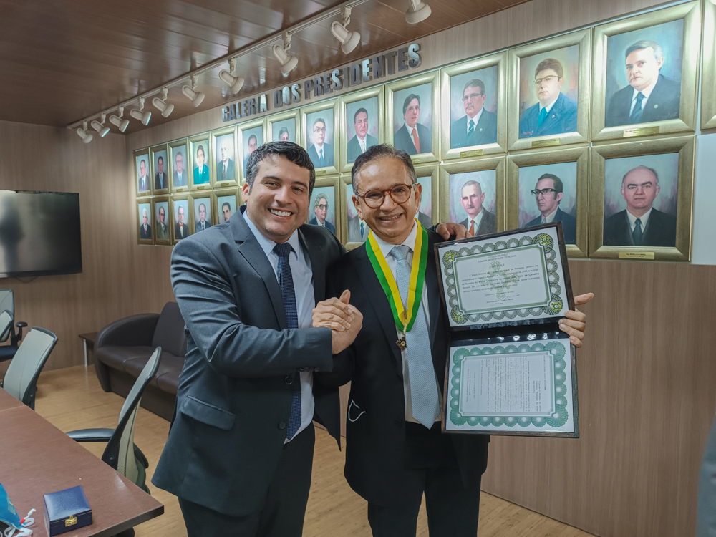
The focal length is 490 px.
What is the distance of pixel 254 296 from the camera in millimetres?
1479

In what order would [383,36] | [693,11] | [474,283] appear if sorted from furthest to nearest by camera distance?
1. [383,36]
2. [693,11]
3. [474,283]

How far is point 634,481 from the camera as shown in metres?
2.54

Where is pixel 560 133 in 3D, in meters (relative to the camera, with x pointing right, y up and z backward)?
(1.12, 0.74, -2.67)

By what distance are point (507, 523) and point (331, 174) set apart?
2.74 meters

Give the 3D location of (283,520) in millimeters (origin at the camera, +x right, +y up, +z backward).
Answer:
(-249, -842, -1617)

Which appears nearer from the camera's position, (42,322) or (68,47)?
(68,47)

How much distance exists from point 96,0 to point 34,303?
4.52 meters

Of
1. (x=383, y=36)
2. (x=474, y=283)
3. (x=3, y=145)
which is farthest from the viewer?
(x=3, y=145)

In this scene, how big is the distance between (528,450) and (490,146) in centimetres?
186

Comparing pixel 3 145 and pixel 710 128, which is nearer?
pixel 710 128

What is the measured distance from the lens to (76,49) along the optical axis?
3402mm

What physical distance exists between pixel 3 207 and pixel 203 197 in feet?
7.89

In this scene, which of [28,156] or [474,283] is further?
[28,156]

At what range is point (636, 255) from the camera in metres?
2.46

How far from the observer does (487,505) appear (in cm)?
301

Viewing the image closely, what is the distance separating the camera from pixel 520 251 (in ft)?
4.85

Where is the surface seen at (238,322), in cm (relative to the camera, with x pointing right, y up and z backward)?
(-34, -15, -137)

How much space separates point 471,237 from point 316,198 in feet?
8.94

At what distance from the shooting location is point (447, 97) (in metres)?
3.15

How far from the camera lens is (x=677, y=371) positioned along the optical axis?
93.7 inches

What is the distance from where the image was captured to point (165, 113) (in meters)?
4.31

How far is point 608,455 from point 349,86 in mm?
3007
